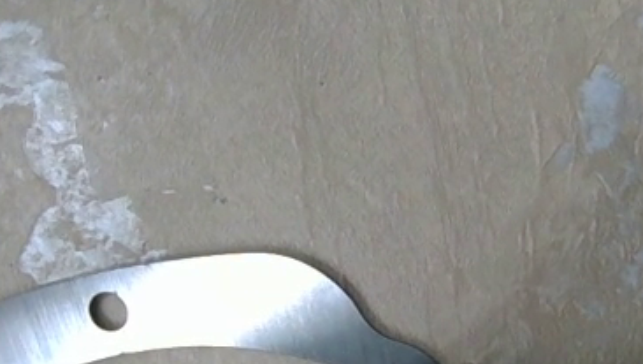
At what distance from the camera does the point at (x=582, y=296) appear in centimeters?
=> 14.6 cm.
Which is nearest the camera out of the point at (x=53, y=48) and the point at (x=543, y=326)?
=> The point at (x=543, y=326).
Quick one: depth of the point at (x=139, y=183) in centimeters?
=> 17.1 cm.
Find the distance between the point at (x=27, y=48) and the camera. Give it in centimeters.
=> 17.6 cm.
How far from the point at (x=27, y=48) is the point at (x=53, y=48) in centimeters?
=> 0.6 cm.
